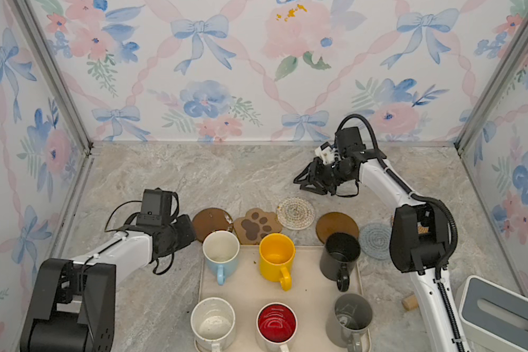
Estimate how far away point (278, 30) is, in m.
0.985
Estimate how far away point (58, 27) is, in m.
0.965
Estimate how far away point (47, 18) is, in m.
0.946
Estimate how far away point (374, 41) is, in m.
1.008
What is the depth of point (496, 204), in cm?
110.5
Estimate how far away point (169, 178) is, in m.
1.144
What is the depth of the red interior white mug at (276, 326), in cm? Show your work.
Edges: (271, 351), (281, 302)
True span ≈ 9.7 cm
Span in pixels = √((281 − 271)² + (351 − 302)²) = 50 px
Focal length ≈ 390 px
Distance from the camera = focal length × true span ÷ span in pixels = 390 × 9.7 ÷ 50 = 75.7 cm
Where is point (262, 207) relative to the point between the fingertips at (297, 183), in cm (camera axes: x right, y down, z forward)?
-10.0, 6.4, -3.4
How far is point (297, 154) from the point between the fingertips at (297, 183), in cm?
12.9
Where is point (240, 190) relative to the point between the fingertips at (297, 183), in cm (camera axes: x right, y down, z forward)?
-16.0, 1.8, 0.4
